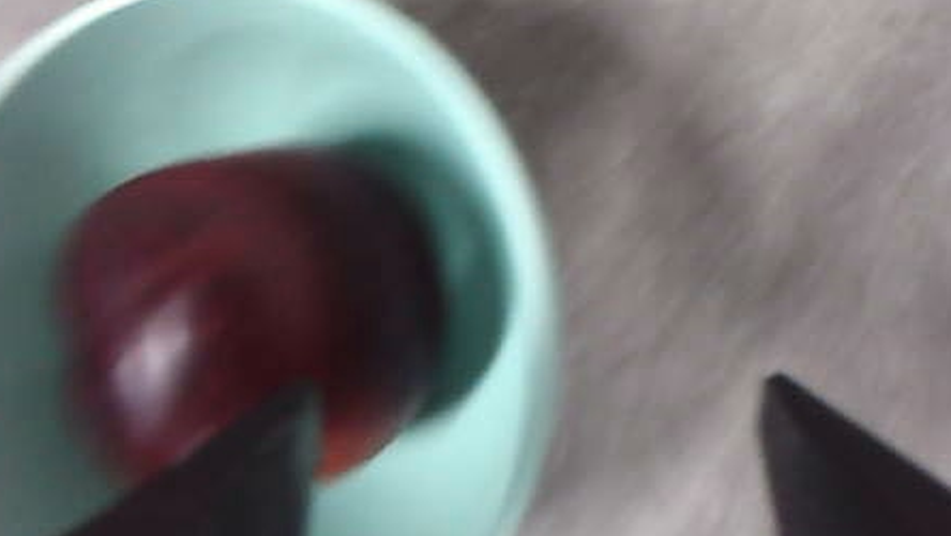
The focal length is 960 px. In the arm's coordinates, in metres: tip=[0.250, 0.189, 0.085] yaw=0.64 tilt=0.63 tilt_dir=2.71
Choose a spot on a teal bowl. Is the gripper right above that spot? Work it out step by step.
Teal bowl: at (198, 63)
Spot straight below the gripper: (649, 391)
Error right in the picture ≈ -0.071 m
Error up in the picture ≈ 0.058 m
Picture right, in the arm's axes = (cos(yaw), sin(yaw)) = (cos(0.64), sin(0.64)) = (0.802, 0.597)
Picture up, in the arm's axes = (-sin(yaw), cos(yaw)) = (-0.597, 0.802)
Move = error right × picture right + error up × picture up = -0.071 × (0.802, 0.597) + 0.058 × (-0.597, 0.802) = (-0.092, 0.004) m
Target = tip + move = (0.250, 0.189) + (-0.092, 0.004) = (0.158, 0.193) m
Length of the move = √((-0.092)² + 0.004²) = 0.092 m
Lined up (within 0.02 m)? 0.092 ≥ 0.02, so no
